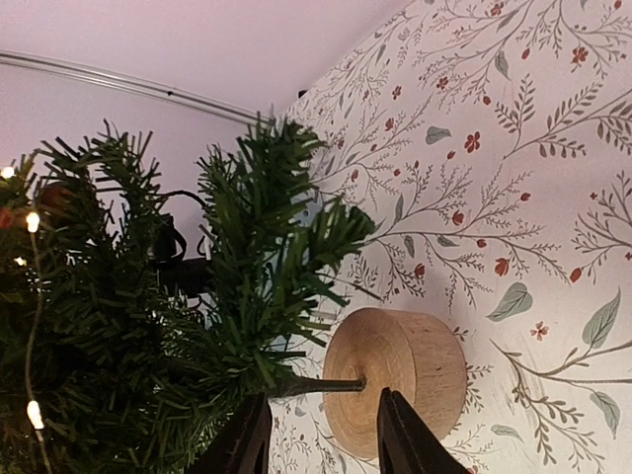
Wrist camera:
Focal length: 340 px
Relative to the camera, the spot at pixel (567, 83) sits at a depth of 0.16 metres.
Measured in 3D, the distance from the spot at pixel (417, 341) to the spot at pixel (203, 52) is 0.64 metres.
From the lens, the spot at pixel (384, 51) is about 0.38 metres away.
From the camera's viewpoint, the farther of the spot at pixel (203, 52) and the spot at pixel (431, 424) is the spot at pixel (203, 52).
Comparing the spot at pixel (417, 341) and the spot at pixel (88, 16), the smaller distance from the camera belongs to the spot at pixel (417, 341).
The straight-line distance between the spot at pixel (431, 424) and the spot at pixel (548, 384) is 0.07 metres.
